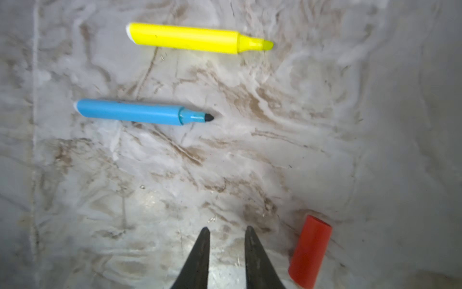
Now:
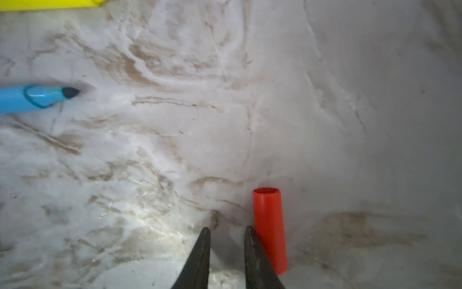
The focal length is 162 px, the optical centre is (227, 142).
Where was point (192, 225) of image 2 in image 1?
[288, 248]
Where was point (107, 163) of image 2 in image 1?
[223, 178]
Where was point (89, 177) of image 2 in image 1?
[205, 186]
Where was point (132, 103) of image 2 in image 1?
[251, 134]
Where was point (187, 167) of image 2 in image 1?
[292, 197]
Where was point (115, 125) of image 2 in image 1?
[234, 148]
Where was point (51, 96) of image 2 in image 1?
[196, 119]
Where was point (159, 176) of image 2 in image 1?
[266, 199]
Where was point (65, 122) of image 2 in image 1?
[193, 138]
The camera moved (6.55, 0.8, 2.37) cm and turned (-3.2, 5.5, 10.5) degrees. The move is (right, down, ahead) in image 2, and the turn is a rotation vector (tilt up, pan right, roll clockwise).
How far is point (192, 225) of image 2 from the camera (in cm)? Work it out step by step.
Match in image 1: (288, 248)
Lens distortion: small, but non-square pixels can throw off triangulation
Estimated depth ≈ 10.0 cm
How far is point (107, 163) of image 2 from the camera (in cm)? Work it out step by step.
Match in image 1: (223, 178)
Lens distortion: small
Without the rotation = (223, 178) rotated by (3.2, -5.5, -10.5) degrees = (213, 170)
Shift in x = 213 − 107 = 106 px
Pixels from centre = 213 − 227 = -14 px
Depth = (focal length × move right − pixels from centre × move ahead) / shift = (162 × 6.55 − (-14) × 2.37) / 106 = (1061.1 − (-33.18)) / 106 = 1094.28 / 106 = 10.3 cm
